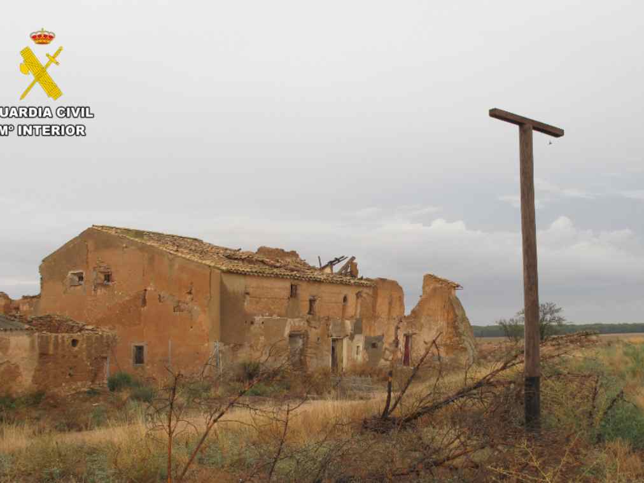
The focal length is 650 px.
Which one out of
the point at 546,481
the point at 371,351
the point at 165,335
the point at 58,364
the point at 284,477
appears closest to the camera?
the point at 546,481

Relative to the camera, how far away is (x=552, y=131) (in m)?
9.64

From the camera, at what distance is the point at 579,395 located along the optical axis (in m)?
8.95

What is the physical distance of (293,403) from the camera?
16.1 meters

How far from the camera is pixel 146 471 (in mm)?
8005

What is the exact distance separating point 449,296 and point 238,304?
11.2m

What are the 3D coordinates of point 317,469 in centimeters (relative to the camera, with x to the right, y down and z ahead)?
(-5, 251, 714)

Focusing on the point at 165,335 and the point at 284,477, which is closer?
the point at 284,477

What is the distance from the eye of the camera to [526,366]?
8.75 meters

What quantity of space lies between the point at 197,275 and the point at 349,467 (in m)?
14.9

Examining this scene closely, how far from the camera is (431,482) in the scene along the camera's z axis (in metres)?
6.76

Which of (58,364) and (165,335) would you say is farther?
(165,335)

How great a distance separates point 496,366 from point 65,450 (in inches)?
238

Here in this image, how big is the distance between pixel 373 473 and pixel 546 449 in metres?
1.94

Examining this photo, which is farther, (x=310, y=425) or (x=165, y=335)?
(x=165, y=335)

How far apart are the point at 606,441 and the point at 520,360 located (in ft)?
5.11

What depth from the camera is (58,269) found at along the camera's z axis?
955 inches

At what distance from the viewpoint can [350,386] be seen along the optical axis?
865 inches

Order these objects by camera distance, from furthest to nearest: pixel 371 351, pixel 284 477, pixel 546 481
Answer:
pixel 371 351, pixel 284 477, pixel 546 481

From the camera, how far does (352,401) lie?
14379 millimetres

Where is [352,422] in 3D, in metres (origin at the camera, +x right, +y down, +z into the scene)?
(0.43, 2.56, 9.20)

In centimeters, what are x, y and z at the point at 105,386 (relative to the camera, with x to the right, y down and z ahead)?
(-591, 397, 1788)

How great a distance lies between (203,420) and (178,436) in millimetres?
2504
